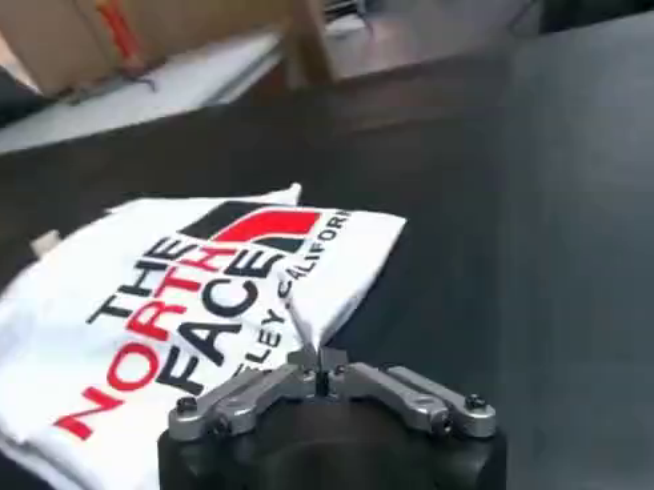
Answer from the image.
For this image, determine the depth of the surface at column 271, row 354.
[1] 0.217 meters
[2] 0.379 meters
[1] 0.217 meters
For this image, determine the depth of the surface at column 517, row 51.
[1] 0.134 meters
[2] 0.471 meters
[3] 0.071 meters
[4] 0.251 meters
[2] 0.471 meters
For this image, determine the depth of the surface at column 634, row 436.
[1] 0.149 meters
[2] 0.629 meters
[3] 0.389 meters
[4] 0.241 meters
[1] 0.149 meters
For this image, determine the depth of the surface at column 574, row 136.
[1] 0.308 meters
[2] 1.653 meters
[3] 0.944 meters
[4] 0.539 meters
[1] 0.308 meters
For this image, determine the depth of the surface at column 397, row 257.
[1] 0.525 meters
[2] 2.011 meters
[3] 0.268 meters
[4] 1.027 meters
[3] 0.268 meters
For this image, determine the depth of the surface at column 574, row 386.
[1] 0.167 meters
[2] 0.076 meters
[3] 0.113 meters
[1] 0.167 meters
